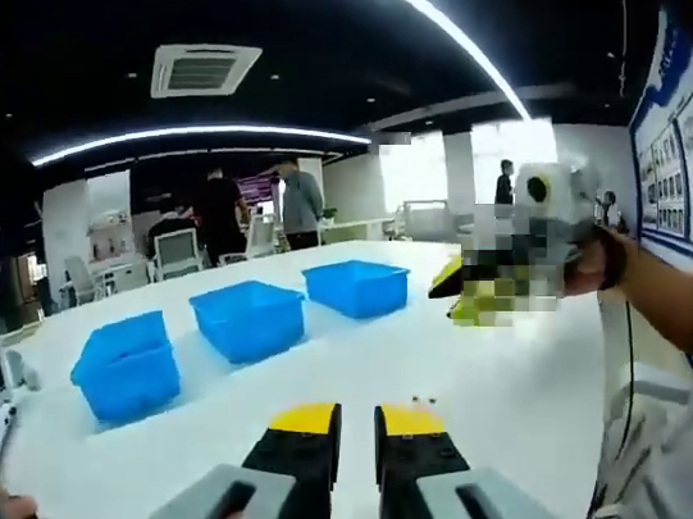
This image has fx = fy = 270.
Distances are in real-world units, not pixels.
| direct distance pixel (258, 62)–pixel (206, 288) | 2.53 m |
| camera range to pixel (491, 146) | 3.97 m |
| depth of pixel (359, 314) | 0.38 m |
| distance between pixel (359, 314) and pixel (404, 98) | 3.99 m |
